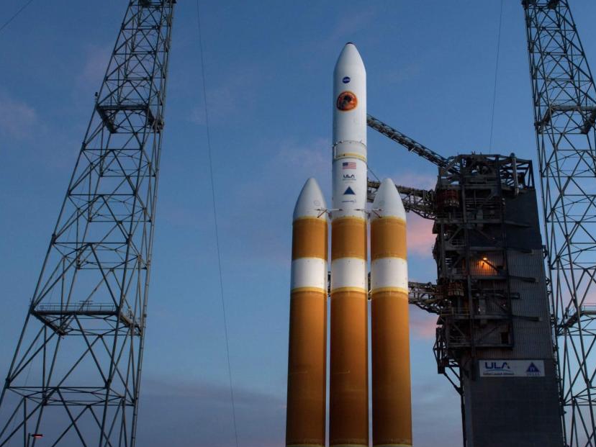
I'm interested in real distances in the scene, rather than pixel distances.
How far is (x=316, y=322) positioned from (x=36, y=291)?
16.2 meters

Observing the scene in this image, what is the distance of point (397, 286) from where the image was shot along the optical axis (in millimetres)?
44697

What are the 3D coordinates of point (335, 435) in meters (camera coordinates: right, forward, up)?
(2.02, 41.42, -11.51)

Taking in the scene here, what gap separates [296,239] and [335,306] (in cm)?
495

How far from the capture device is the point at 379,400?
42.1 meters

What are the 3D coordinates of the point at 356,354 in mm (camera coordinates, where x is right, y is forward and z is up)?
(3297, 42792, -7362)

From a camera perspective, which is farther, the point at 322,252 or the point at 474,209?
the point at 474,209

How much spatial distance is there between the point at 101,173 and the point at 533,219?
30806mm

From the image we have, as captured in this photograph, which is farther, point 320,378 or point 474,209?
point 474,209

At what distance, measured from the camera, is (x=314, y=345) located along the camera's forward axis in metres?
43.3

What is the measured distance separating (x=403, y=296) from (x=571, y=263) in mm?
11291

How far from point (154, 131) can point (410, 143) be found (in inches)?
839

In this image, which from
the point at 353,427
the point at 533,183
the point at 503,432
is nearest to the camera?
the point at 353,427

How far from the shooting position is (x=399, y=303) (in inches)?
1748

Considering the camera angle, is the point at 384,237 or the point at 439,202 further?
the point at 439,202

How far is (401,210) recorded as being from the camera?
4755cm

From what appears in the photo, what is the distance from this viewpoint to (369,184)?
2212 inches

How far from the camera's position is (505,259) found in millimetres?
54167

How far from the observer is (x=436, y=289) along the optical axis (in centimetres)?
5437

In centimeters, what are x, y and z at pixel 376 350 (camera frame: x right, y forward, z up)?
(451, 4352, -725)

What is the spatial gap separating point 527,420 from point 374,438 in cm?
1307

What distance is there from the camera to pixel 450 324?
52897 millimetres

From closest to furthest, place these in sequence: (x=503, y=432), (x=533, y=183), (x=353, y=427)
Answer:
(x=353, y=427) → (x=503, y=432) → (x=533, y=183)
